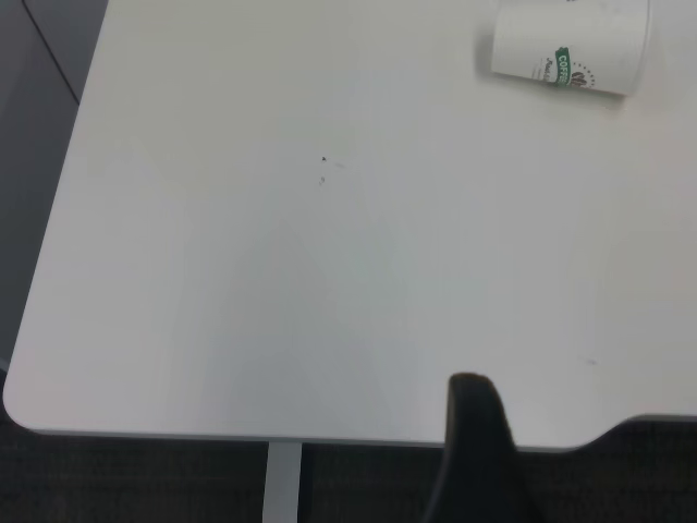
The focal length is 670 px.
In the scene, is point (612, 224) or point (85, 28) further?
point (85, 28)

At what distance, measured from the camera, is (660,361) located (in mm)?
483

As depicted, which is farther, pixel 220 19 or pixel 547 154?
pixel 220 19

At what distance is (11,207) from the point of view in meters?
1.001

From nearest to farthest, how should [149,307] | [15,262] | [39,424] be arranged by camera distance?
[39,424], [149,307], [15,262]

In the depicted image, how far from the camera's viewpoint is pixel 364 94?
1.950ft

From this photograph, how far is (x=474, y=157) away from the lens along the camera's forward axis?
56.3cm

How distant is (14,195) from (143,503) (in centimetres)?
59.8

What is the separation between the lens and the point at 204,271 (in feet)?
1.712

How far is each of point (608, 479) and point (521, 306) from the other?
0.850 m

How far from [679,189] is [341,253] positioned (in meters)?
0.278

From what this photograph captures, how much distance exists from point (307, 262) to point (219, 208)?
0.089m

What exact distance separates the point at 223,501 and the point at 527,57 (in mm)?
978

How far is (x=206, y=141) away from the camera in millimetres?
576

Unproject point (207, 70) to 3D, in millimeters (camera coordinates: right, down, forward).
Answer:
(-135, -181, 609)

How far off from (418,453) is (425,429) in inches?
32.66

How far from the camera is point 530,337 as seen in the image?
49.3 centimetres

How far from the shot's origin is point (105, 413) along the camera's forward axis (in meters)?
0.476

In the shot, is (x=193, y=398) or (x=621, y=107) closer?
(x=193, y=398)

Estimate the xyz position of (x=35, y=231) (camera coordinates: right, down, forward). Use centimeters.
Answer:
(-51.3, -6.1, 107.8)

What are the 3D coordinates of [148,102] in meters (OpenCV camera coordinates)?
(-0.183, -0.148, 0.595)

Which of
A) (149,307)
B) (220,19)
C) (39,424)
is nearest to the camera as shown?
(39,424)

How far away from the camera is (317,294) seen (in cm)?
51.1
